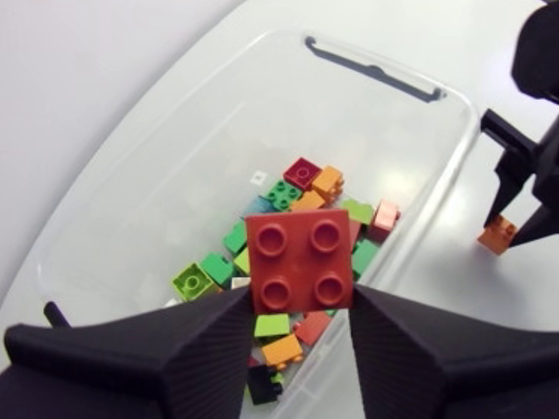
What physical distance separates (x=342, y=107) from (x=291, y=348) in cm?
21.7

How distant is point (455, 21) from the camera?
52.3cm

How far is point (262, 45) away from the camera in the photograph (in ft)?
0.851

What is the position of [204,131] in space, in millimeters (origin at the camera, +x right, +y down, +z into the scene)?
(-60, -61, 260)

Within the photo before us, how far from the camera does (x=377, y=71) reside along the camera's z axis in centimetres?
24.1

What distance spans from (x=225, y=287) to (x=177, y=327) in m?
0.263

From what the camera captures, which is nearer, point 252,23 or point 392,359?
point 392,359

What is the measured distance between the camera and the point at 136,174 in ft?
0.748

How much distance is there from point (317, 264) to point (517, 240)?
0.886 ft

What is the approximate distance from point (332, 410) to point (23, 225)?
1.531ft

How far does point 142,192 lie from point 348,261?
0.182 meters

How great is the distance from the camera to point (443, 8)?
0.551 metres

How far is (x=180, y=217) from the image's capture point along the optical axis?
28.2 cm

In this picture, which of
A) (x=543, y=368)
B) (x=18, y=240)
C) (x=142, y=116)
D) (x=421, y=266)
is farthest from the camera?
(x=142, y=116)

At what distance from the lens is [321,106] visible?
0.307 meters

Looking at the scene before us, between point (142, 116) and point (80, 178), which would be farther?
point (142, 116)

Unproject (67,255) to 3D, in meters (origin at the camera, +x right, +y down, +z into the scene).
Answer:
(-0.147, 0.032, 0.202)

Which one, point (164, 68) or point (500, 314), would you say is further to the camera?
point (164, 68)

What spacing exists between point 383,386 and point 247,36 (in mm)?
602

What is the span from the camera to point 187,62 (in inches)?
21.36

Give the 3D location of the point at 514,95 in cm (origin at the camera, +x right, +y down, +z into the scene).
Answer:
(36.4, -17.8, 42.0)

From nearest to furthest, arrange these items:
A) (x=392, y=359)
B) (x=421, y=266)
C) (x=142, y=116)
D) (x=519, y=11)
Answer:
(x=392, y=359)
(x=421, y=266)
(x=142, y=116)
(x=519, y=11)

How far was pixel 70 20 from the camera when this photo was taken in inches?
13.42
